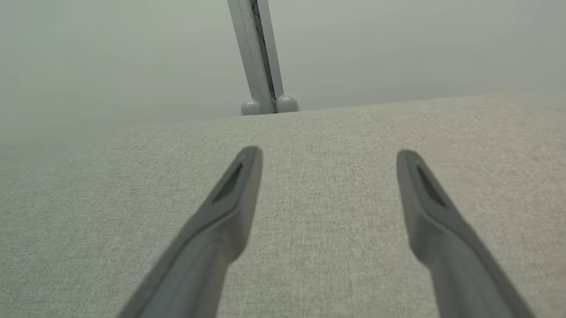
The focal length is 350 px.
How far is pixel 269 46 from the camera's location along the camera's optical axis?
613 millimetres

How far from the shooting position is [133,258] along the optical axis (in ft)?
0.764

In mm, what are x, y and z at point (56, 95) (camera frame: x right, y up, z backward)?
(-435, 125, -718)

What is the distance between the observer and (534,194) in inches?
8.36

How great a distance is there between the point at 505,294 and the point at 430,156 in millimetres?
222

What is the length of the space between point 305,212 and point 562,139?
0.225 m

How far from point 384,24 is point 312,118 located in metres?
0.309

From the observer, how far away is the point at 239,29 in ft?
1.965

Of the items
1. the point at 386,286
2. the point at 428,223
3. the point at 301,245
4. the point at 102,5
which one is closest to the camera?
the point at 428,223

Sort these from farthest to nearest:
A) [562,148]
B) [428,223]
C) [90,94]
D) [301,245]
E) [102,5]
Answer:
1. [90,94]
2. [102,5]
3. [562,148]
4. [301,245]
5. [428,223]

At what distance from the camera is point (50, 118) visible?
0.752m

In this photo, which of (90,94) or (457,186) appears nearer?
(457,186)

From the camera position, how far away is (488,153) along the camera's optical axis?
25.6 centimetres

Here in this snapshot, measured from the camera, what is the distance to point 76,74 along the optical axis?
2.251ft

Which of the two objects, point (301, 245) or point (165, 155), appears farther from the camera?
point (165, 155)

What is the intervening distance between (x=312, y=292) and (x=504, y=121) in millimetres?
239

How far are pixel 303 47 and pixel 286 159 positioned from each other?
37.0cm

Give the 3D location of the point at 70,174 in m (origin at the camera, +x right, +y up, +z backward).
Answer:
(-0.188, -0.013, -0.335)

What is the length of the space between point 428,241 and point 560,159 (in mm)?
240

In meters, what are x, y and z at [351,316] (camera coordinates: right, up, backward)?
(0.035, -0.080, -0.174)

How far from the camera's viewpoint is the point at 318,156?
0.953 ft

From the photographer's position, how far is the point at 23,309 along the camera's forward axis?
0.217 metres
